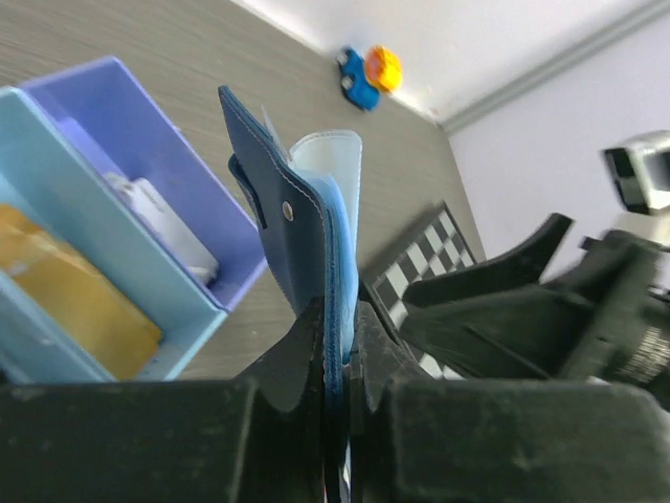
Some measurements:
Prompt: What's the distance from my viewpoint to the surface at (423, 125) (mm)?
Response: 870 mm

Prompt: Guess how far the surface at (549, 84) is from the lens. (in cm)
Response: 83.3 cm

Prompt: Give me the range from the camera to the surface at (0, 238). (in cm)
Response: 25.7 cm

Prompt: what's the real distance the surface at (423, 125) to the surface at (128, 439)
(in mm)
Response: 897 mm

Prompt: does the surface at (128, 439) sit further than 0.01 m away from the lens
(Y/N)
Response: Y

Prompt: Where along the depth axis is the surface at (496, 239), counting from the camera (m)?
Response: 0.867 m

